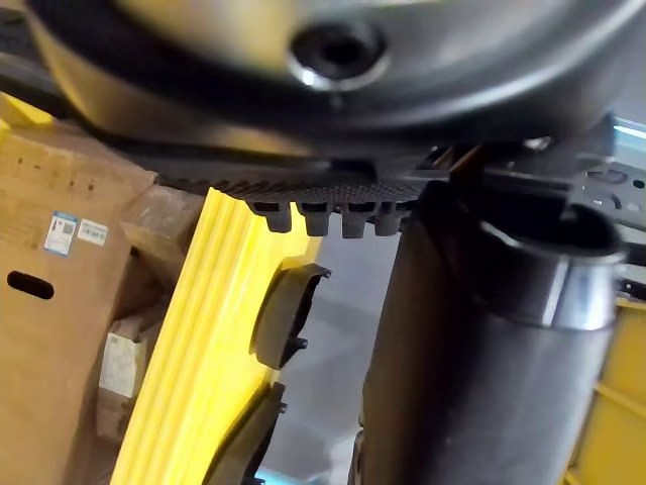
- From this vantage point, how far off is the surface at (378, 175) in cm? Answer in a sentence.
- The photo places the surface at (378, 175) at a depth of 6.4 cm.
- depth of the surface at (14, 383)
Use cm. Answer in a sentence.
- The distance between the lens and the surface at (14, 383) is 50.8 cm.
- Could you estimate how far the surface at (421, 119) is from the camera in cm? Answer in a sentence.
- The depth of the surface at (421, 119) is 4.4 cm.
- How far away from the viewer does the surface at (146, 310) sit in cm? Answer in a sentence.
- The surface at (146, 310) sits 50.0 cm from the camera.
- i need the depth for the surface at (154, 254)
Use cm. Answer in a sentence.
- The depth at the surface at (154, 254) is 46.2 cm.
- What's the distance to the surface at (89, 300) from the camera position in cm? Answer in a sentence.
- In this image, the depth of the surface at (89, 300) is roughly 48.1 cm.
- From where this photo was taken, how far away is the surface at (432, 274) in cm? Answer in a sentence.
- The distance from the camera to the surface at (432, 274) is 5.0 cm.
